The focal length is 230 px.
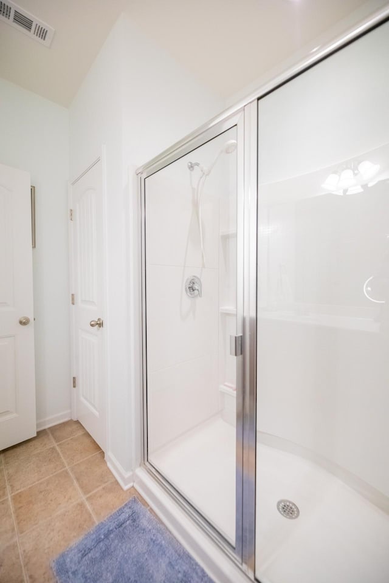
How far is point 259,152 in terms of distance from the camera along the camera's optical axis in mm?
819

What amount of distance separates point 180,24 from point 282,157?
936 millimetres

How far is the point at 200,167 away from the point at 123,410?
156 centimetres

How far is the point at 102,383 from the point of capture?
1521 mm

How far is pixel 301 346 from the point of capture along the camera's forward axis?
56.2 inches

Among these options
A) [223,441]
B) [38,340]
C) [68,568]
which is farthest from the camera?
[38,340]

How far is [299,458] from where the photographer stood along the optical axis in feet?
4.64

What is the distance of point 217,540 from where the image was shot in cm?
96

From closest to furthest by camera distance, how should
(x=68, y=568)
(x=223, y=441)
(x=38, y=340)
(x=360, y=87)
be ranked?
1. (x=68, y=568)
2. (x=360, y=87)
3. (x=223, y=441)
4. (x=38, y=340)

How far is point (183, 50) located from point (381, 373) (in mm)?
2225

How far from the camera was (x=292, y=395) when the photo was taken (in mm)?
1474

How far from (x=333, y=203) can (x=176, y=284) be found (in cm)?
105

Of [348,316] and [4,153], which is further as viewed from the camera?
[4,153]

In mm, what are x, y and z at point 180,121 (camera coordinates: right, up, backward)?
(-94, 1170, -1585)

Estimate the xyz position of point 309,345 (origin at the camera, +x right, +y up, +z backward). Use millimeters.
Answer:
(697, -329, -1397)

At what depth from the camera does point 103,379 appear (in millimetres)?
1496

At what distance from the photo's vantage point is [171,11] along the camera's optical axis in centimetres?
124

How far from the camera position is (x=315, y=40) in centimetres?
140

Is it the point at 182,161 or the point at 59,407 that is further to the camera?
the point at 59,407

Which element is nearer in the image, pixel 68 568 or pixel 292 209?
pixel 68 568

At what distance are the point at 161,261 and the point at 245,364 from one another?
83cm

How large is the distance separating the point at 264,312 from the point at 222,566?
0.99m

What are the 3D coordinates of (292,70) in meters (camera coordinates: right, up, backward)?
(0.30, 0.68, -0.71)
